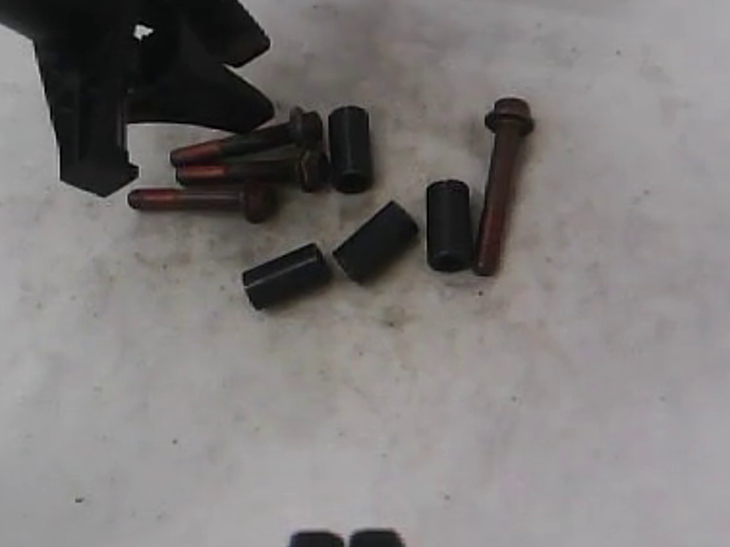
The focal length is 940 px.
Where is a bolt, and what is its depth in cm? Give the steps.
Pixel: (512, 122)
Edge pixels: (498, 267), (511, 99)
Span in the image = √((511 − 498)² + (267 − 99)²) = 169 px
Physical span ≈ 6.9 cm
Distance = focal length × physical span / span in the image = 940 × 6.9 / 169 = 38.4 cm
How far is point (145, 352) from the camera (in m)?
0.416
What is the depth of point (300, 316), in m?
0.400
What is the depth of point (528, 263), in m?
0.377
